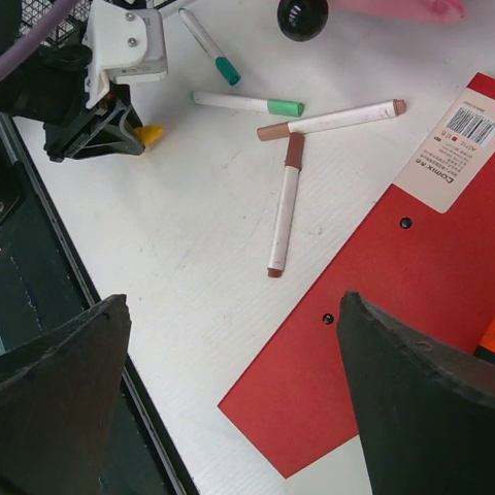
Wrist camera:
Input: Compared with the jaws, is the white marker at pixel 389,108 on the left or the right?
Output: right
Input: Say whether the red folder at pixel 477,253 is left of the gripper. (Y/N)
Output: N
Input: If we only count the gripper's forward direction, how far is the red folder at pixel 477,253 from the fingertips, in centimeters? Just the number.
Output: 9.7
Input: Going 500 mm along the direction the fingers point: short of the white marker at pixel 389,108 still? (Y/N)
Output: N
